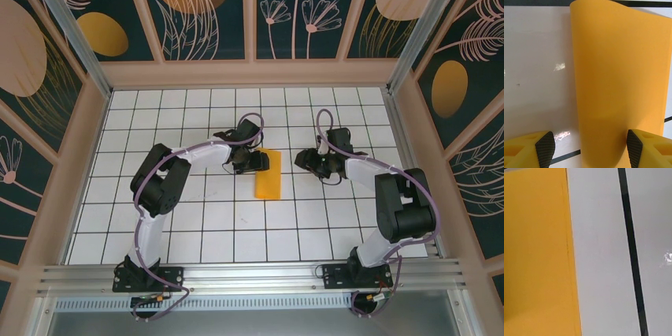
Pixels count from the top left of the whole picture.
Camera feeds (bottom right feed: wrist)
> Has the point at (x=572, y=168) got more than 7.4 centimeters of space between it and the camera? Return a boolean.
True
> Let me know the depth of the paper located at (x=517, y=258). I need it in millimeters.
It's 190 millimeters away.
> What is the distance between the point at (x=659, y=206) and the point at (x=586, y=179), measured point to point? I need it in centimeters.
Roughly 4.2 centimeters.
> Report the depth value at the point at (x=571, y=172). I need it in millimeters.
About 160 millimeters from the camera.
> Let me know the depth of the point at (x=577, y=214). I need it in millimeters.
160 millimeters from the camera.
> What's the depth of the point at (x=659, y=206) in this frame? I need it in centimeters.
12.7 centimeters or so.
